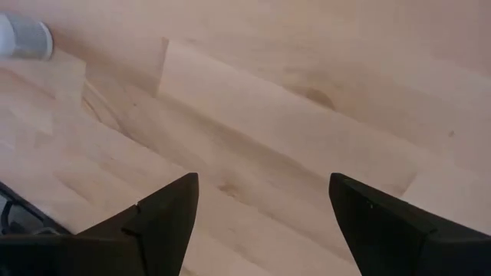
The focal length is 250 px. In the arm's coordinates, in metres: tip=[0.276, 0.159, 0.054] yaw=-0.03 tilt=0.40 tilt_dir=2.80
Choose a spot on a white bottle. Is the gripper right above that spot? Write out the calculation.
White bottle: at (26, 38)
Going straight down, the gripper lands at: (297, 145)
Gap right in the picture: about -0.229 m
Gap up in the picture: about 0.077 m
Picture right, in the arm's axes = (cos(yaw), sin(yaw)) = (cos(-0.03), sin(-0.03)) = (1.000, -0.030)
Picture up, in the arm's axes = (-sin(yaw), cos(yaw)) = (0.030, 1.000)
Move = gap right * picture right + gap up * picture up = -0.229 * (1.000, -0.030) + 0.077 * (0.030, 1.000) = (-0.227, 0.084) m
Goal = tip + move = (0.276, 0.159) + (-0.227, 0.084) = (0.049, 0.243) m
Length of the move = sqrt((-0.227)^2 + 0.084^2) = 0.242 m
Lined up (within 0.02 m)? 0.242 >= 0.02, so no
